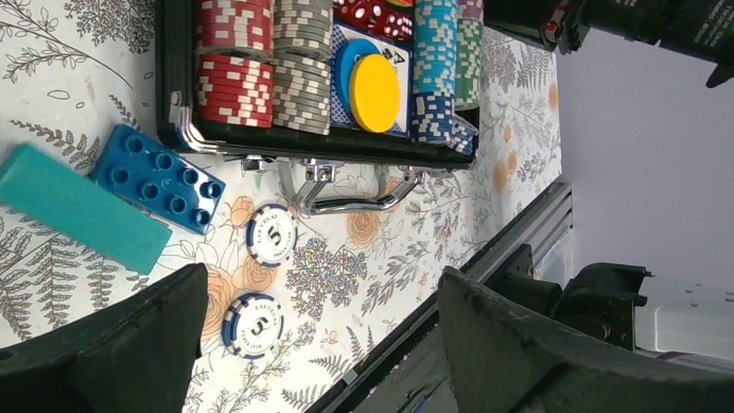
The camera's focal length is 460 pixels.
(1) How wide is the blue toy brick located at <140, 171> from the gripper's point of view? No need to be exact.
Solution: 3 cm
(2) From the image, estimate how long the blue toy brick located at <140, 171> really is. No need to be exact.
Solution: 6 cm
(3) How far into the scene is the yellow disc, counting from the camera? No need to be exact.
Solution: 29 cm
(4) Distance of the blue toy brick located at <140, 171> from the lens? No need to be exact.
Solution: 22 cm
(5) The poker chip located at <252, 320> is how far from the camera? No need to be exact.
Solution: 28 cm
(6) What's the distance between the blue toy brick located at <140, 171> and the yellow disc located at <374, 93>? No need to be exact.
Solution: 15 cm
